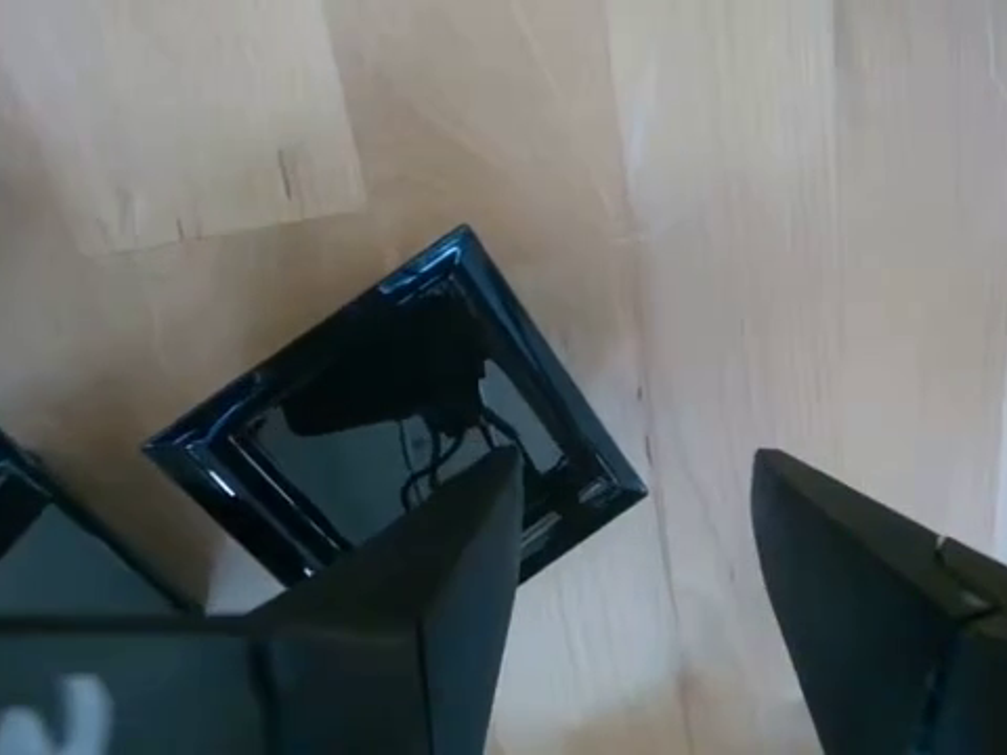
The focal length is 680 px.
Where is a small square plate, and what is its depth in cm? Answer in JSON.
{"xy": [422, 380], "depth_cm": 10.8}
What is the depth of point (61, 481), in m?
0.100
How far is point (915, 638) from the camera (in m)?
0.064
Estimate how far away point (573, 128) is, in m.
0.109
